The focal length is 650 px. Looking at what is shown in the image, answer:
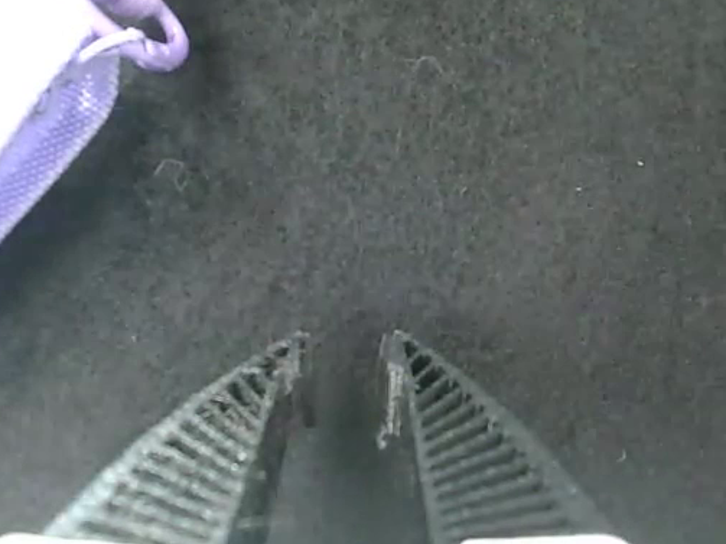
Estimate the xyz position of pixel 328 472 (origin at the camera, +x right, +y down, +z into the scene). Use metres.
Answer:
(-0.009, 0.051, 0.166)

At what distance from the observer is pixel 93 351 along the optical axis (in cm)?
16.6

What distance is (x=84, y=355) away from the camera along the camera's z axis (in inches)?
6.53

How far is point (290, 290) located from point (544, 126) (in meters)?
0.08

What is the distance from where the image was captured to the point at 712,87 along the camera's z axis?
16.3 centimetres

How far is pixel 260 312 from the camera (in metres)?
0.17

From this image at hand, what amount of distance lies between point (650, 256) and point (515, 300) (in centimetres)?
3.5

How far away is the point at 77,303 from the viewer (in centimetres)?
16.6

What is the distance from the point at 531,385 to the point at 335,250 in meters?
0.06

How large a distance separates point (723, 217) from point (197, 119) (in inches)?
5.27

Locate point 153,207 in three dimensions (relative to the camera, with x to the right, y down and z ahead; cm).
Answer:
(-5.3, -1.6, 16.6)

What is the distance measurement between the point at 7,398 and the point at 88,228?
0.05m

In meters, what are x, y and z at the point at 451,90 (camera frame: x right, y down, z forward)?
(0.022, -0.046, 0.165)

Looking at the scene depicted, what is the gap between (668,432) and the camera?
16.4cm

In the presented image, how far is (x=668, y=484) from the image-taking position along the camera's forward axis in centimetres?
16.4

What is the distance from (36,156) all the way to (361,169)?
7.5cm

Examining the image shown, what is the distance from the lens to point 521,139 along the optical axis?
164mm

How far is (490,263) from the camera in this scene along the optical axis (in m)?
0.17
